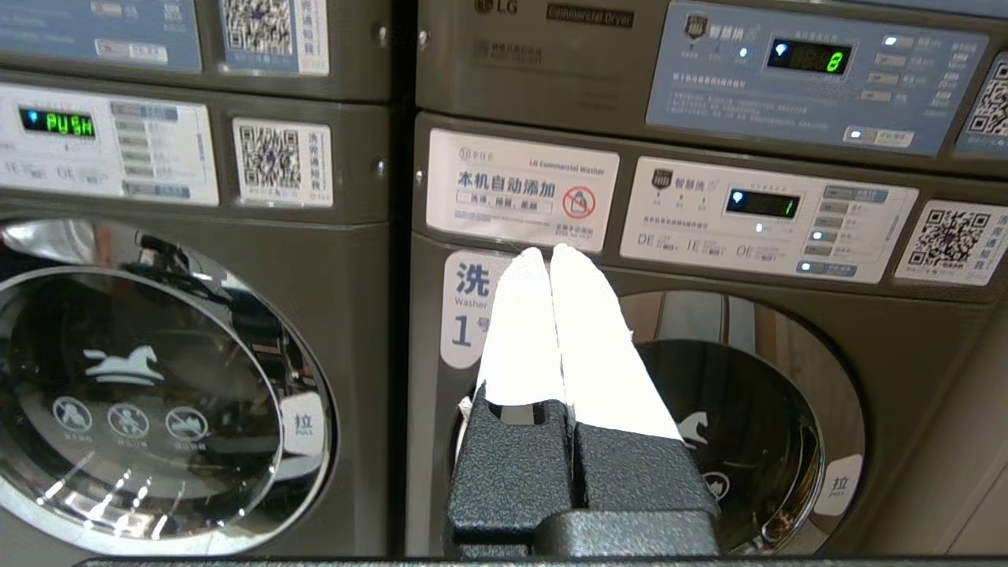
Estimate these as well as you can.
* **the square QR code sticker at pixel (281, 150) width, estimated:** 0.097 metres
